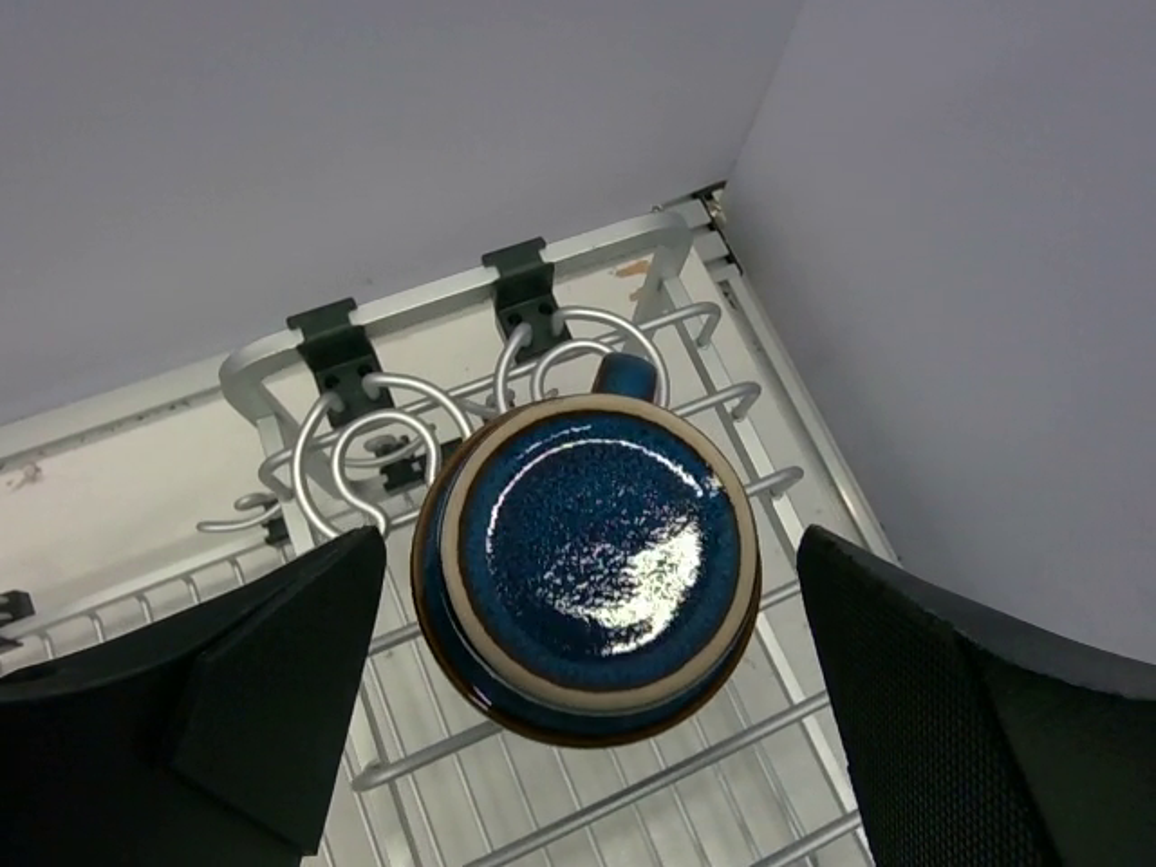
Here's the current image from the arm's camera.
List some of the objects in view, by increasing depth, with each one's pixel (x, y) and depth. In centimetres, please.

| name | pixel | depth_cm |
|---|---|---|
| blue ceramic mug | [586, 569] | 11.7 |
| white wire dish rack | [757, 777] | 40.8 |

